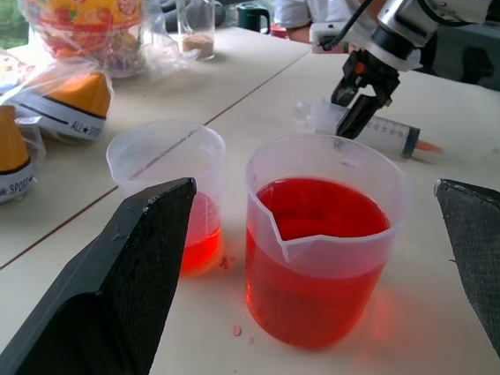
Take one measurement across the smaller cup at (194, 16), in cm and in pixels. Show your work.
True size ~ 6.3 cm
Edge pixels: (177, 16), (214, 16)
Apparent size = 214 - 177 = 37 px
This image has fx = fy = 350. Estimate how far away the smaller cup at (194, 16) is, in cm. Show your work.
Distance from the camera = focal length * true size / apparent size = 350 * 6.3 / 37 = 59.6 cm
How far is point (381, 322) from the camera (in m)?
0.244
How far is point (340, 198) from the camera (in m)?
0.235
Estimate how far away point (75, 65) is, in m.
0.341
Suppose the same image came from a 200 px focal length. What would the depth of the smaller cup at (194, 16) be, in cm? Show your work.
Distance from the camera = focal length * true size / apparent size = 200 * 6.3 / 37 = 34.1 cm
